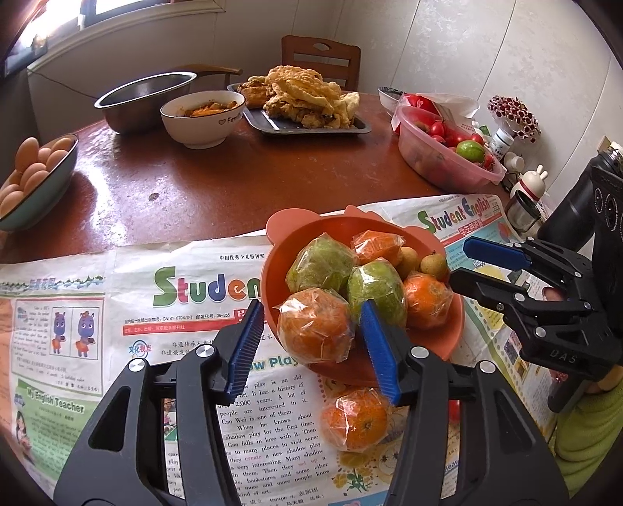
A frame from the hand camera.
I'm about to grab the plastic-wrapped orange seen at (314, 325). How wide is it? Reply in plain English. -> 3.7 centimeters wide.
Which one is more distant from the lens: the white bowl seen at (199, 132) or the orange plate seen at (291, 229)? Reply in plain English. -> It's the white bowl.
